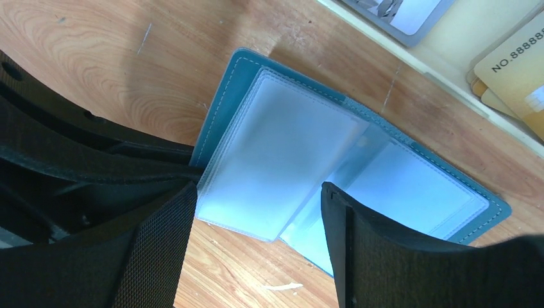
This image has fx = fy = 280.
sideways offset of the yellow card near (516, 61) from fingertips: Right by 10.5 centimeters.
sideways offset of the card holder near (226, 102) from fingertips: Left by 1.5 centimeters.
sideways offset of the pale card near (404, 13) from fingertips: Right by 6.3 centimeters.
sideways offset of the tray near (462, 48) from fingertips: Right by 9.1 centimeters.
fingertips to the yellow card near (516, 61) along approach axis: 1.8 centimeters.
fingertip advance needed to reach the tray near (462, 48): 3.2 centimeters.
depth of the pale card near (404, 13): 11.5 centimeters.
